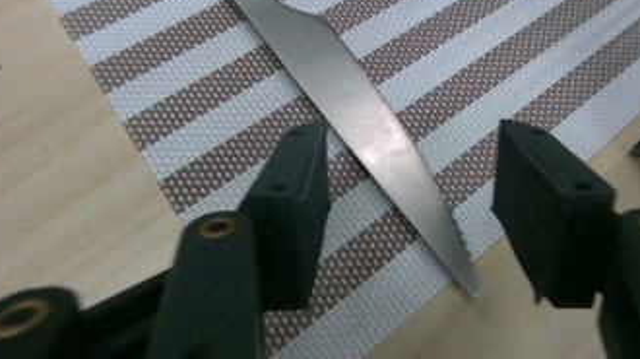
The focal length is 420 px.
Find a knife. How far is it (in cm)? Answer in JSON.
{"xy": [344, 101], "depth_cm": 13.3}
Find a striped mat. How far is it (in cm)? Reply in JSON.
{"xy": [514, 18], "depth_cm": 15.5}
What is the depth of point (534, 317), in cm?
11.7
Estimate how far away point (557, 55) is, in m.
0.150
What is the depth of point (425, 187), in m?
0.124
